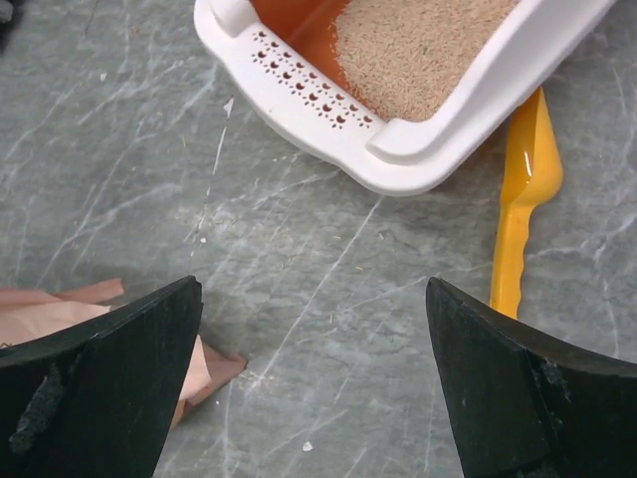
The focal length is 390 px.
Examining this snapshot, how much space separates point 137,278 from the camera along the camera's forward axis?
1.454 feet

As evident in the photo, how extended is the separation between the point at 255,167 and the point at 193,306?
32.5 centimetres

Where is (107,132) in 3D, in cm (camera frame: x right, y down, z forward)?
(-26.9, -12.8, 47.8)

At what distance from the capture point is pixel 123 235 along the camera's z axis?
0.454 metres

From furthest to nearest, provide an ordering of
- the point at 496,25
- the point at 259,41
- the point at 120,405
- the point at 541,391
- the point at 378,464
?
1. the point at 496,25
2. the point at 378,464
3. the point at 259,41
4. the point at 120,405
5. the point at 541,391

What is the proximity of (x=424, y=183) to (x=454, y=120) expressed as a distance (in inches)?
2.03

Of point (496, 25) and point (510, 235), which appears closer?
point (510, 235)

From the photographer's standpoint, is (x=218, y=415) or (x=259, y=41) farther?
(x=218, y=415)

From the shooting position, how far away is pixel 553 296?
15.18 inches

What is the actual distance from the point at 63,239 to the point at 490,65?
0.487m

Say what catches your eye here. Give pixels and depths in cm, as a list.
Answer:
- yellow-orange scoop (523, 199): 36.2 cm

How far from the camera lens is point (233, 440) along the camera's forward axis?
40.2cm

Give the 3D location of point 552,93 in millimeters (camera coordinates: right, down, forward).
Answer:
(246, -156, 419)

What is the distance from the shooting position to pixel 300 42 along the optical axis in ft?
1.489

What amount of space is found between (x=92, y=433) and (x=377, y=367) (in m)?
0.343

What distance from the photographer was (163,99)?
476 millimetres

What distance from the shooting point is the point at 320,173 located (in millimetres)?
436

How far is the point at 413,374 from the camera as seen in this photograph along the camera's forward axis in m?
0.390
